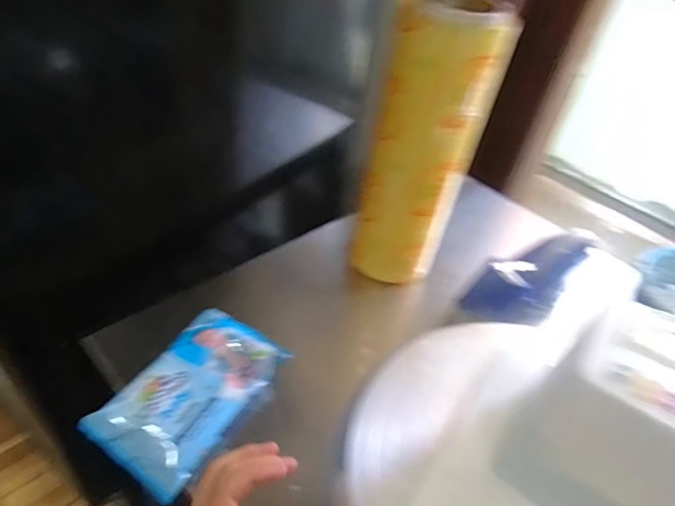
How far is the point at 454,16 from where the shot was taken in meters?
0.46

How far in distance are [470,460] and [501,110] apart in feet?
2.52

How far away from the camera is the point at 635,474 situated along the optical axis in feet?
0.90

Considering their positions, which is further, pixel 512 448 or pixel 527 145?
pixel 527 145

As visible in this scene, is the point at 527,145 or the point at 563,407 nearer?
the point at 563,407

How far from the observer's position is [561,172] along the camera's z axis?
7.562 feet

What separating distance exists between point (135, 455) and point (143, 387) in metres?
0.06

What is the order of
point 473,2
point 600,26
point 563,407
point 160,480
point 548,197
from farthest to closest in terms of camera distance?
point 548,197
point 600,26
point 473,2
point 160,480
point 563,407

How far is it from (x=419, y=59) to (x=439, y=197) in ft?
0.52

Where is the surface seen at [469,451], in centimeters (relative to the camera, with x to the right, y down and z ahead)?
(8.5, 13.0, 30.7)

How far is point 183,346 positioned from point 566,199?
1.97 m

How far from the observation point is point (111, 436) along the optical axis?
405 millimetres

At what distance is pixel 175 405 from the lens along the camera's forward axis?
1.398ft

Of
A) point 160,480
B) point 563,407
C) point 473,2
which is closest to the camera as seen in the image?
point 563,407

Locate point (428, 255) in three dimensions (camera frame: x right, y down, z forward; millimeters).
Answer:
(116, 7, 637)

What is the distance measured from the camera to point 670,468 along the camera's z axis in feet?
0.87

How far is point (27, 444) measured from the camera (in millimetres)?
1114

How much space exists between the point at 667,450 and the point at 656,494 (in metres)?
0.03

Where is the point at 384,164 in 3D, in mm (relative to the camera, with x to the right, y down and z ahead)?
(53, -98, 565)

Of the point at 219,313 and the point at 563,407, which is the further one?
the point at 219,313

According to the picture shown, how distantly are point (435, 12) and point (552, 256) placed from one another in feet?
0.98

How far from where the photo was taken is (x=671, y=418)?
228 mm

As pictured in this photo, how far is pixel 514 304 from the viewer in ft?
1.78
